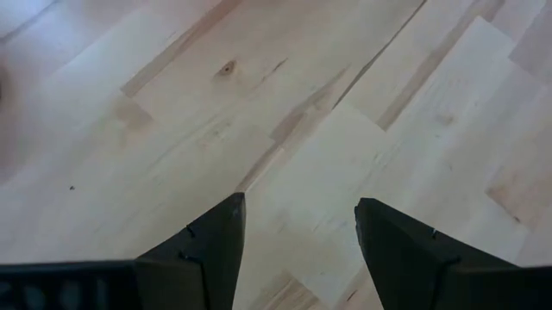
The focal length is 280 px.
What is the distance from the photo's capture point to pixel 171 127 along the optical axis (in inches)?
8.06

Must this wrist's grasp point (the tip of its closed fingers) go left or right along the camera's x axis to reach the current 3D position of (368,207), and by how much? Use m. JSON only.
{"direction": "right", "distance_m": 0.022}

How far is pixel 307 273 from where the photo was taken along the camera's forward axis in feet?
0.620

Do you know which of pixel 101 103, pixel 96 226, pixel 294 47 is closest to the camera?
pixel 96 226

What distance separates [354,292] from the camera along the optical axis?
188 millimetres

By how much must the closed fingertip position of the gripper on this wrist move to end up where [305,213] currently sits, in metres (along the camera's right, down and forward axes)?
(0.009, 0.020, 0.089)

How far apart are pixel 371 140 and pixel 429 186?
0.183 ft

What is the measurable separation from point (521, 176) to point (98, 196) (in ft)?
1.042

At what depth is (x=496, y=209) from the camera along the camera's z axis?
8.32 inches

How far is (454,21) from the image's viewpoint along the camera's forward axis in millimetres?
251

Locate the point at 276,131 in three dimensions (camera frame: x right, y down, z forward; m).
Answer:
(-0.001, -0.020, 0.211)

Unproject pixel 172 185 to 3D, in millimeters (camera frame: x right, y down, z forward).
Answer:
(-74, 20, 195)

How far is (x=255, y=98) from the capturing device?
0.216 metres

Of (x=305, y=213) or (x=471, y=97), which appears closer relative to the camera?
(x=305, y=213)

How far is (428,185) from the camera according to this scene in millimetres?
211

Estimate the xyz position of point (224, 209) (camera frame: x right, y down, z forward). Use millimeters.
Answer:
(-17, 16, 87)

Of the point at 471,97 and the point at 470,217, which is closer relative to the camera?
the point at 470,217

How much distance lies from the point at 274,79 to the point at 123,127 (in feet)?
0.388

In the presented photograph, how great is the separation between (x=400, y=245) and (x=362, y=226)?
1.01 inches

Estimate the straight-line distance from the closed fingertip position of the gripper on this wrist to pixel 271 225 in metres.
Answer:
0.091

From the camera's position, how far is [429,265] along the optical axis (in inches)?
2.52

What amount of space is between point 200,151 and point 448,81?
0.696 ft

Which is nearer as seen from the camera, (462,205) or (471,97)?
(462,205)

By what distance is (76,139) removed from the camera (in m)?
0.197

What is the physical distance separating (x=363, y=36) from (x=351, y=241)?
170 millimetres

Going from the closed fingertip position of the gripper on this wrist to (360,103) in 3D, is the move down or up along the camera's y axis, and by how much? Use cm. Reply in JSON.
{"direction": "up", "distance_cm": 6.2}

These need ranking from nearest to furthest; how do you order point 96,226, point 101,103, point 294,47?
point 96,226 → point 101,103 → point 294,47
